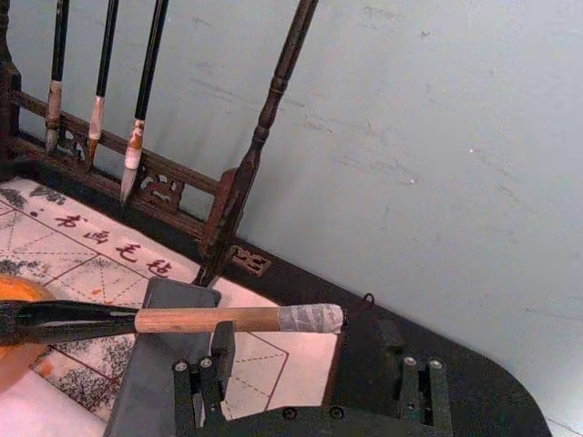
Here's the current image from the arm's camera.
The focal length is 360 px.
Question: Figure out the depth difference between the surface at x=481, y=131 and the closer surface at x=68, y=284
1: 3.4 inches
2: 1.1 inches
3: 0.7 inches
4: 2.0 inches
Answer: 4

Question: What's the as-the-crow-flies distance from the surface at x=433, y=45 to the surface at x=563, y=161?
1: 3.4 inches
2: 6.5 inches
3: 12.3 inches
Answer: 2

Question: Find the distance between the surface at x=563, y=161 and the camera.
1: 7.6 inches
2: 13.2 inches
Answer: 2

Question: Say the depth of the surface at x=433, y=45.
1: 3.3 inches
2: 1.6 inches
3: 6.5 inches
4: 13.0 inches
Answer: 4

Question: distance from camera to the surface at x=574, y=140?
1: 12.9 inches
2: 53.5 inches
3: 26.3 inches
4: 108.9 inches
Answer: 1

Question: Depth reading at the surface at x=463, y=146?
1: 6.9 inches
2: 3.4 inches
3: 1.7 inches
4: 14.0 inches
Answer: 4

Question: What depth does the camera see the surface at x=273, y=60 at?
1: 4.0 inches
2: 6.1 inches
3: 9.5 inches
4: 14.7 inches
Answer: 4

